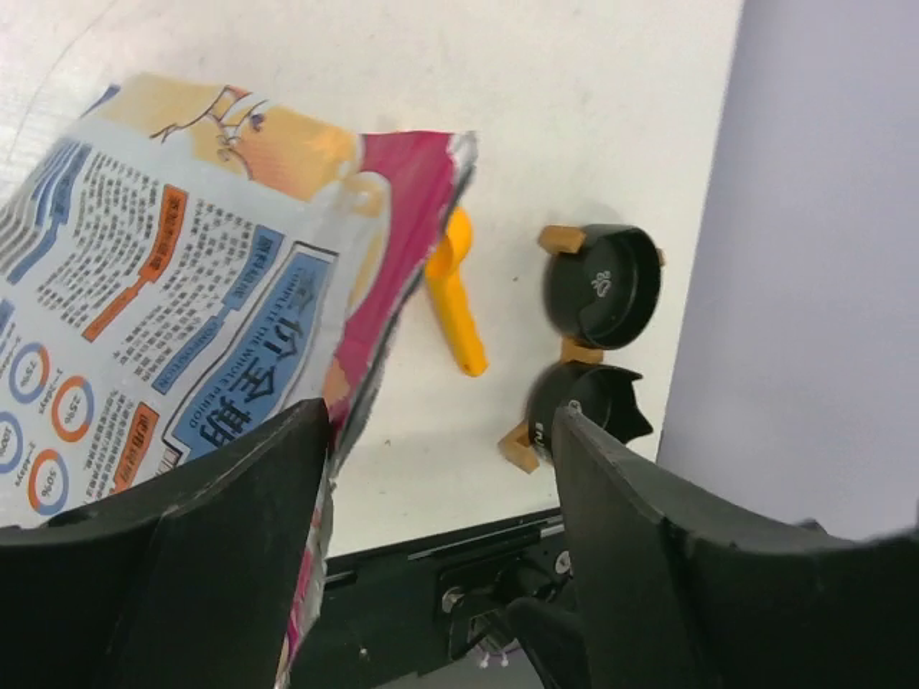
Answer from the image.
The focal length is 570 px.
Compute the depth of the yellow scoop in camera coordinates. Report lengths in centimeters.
47.0 centimetres.
